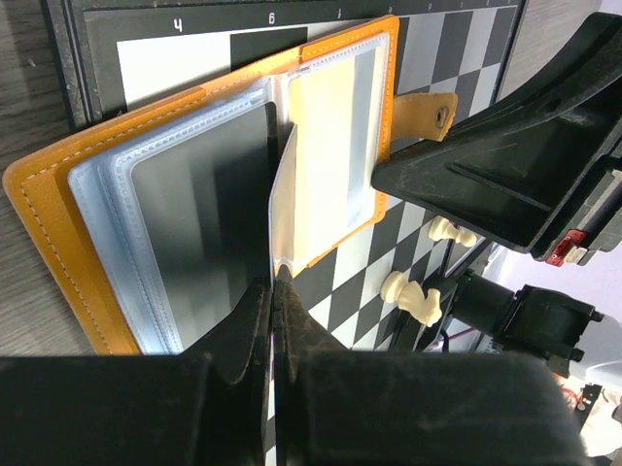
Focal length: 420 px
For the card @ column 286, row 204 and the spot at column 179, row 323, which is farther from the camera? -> The card @ column 286, row 204 is farther.
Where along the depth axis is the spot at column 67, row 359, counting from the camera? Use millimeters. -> 32 mm.
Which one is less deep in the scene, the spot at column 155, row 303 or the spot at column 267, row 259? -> The spot at column 155, row 303 is in front.
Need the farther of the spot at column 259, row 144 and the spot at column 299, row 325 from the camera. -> The spot at column 259, row 144, by depth.
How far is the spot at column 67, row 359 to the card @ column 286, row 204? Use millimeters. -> Approximately 128 mm.
